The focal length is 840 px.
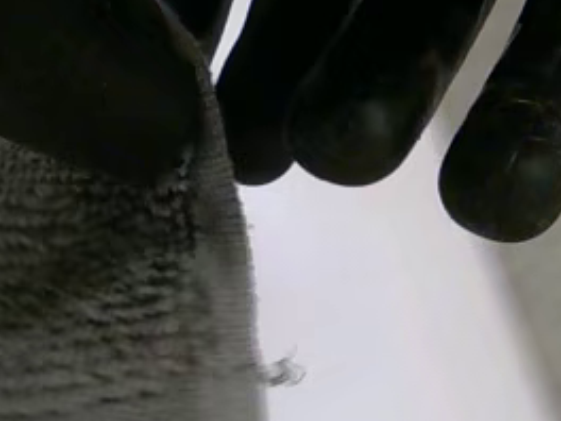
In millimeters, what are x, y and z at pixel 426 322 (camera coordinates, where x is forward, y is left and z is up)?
(645, -111, -86)

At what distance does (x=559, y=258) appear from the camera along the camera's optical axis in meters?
0.67

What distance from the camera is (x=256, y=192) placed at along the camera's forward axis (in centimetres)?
53.4

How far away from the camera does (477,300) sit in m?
0.71

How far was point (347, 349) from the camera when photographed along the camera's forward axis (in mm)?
556

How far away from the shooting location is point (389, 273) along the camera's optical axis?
0.63 metres

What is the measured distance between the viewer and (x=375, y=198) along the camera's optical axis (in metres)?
0.64

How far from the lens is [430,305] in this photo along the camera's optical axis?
2.162ft

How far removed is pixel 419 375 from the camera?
0.61 m

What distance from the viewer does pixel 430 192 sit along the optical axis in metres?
0.72
